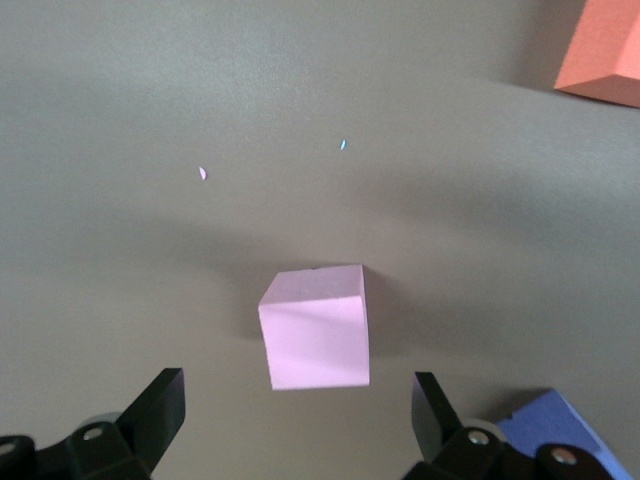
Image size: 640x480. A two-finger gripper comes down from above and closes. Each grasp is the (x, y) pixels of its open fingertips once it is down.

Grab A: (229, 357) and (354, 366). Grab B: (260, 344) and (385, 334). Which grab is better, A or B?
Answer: B

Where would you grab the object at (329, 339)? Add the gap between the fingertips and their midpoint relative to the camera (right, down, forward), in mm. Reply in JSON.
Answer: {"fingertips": [[259, 326], [382, 318]], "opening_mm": 84, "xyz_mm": [-2, 53, 263]}

